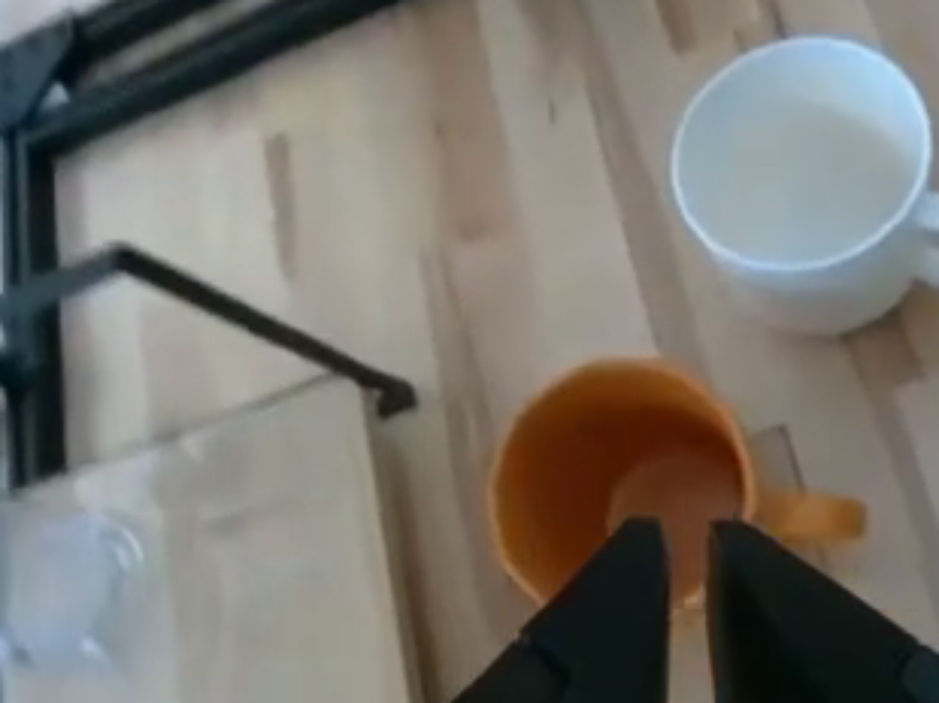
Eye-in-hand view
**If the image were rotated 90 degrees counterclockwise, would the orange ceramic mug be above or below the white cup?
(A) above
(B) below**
(B) below

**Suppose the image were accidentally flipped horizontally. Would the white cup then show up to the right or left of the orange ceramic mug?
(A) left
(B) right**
(A) left

